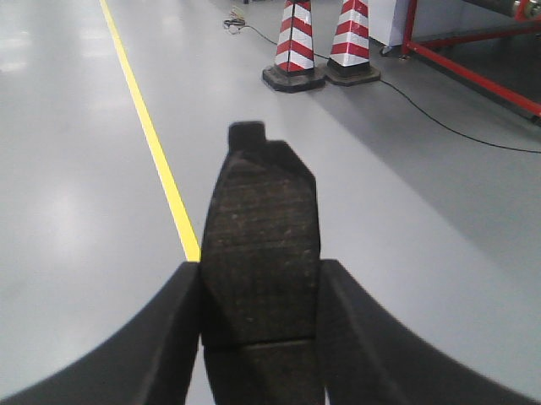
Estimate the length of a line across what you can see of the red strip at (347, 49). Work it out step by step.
Physical size: about 23.7 cm
Opposite edges: (332, 47), (369, 52)
Size in pixels = sqrt((369 - 332)^2 + (52 - 47)^2) = 37 px
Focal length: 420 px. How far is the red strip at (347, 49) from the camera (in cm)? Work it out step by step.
Depth = focal length * physical size / size in pixels = 420 * 23.7 / 37 = 269.0 cm
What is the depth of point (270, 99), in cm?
256.9
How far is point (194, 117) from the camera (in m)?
2.368
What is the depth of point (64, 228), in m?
1.643
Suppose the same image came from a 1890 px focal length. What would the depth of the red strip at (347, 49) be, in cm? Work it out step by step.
Depth = focal length * physical size / size in pixels = 1890 * 23.7 / 37 = 1210.6 cm
